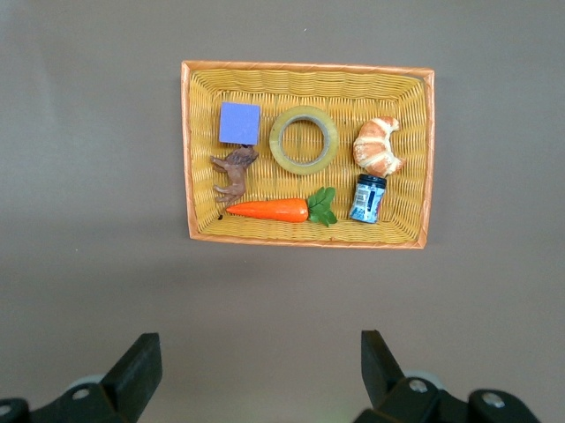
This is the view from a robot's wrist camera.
The scene depth at the point at [26, 112] is 596 millimetres.
Along the camera's viewing axis, the point at [475, 248] is 623 millimetres out.
The distance from the camera to the point at [265, 396] is 661 millimetres.
Seen from the camera, the point at [147, 238] lies at a depth of 623 millimetres.
The camera sees the point at [289, 201] at a depth of 599 millimetres.
Measured in 3D, the distance from the point at [265, 396] to the point at [26, 112] is 682 millimetres.
The z-distance from the camera to the point at [208, 160] is 593 millimetres.
